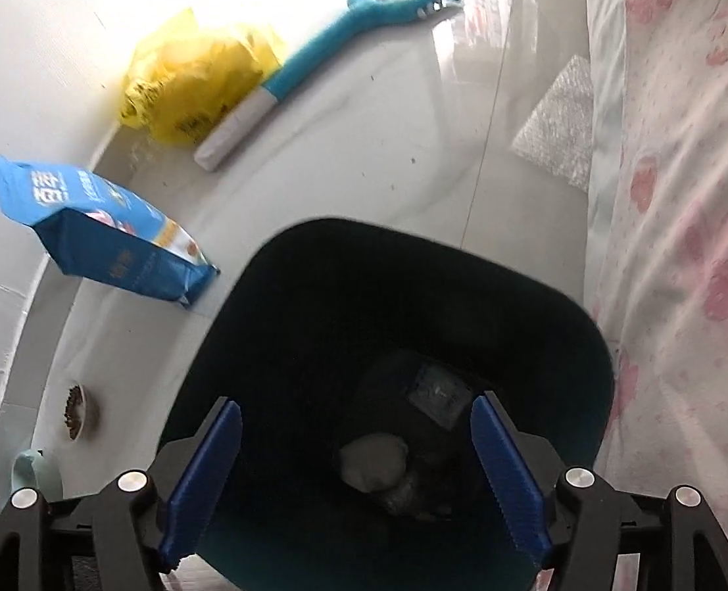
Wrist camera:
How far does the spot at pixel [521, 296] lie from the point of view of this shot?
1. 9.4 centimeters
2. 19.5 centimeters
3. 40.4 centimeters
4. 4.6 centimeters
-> 2
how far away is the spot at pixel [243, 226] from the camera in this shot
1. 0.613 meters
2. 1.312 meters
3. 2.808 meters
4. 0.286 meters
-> 1
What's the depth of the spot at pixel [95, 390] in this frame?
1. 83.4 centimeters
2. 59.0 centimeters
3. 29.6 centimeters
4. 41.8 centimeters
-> 2
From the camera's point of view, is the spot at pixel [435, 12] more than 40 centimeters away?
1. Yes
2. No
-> 1
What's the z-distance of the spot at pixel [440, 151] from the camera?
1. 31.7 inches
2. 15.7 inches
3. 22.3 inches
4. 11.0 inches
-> 3
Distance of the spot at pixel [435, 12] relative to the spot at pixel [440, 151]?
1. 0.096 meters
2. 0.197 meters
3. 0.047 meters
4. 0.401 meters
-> 4
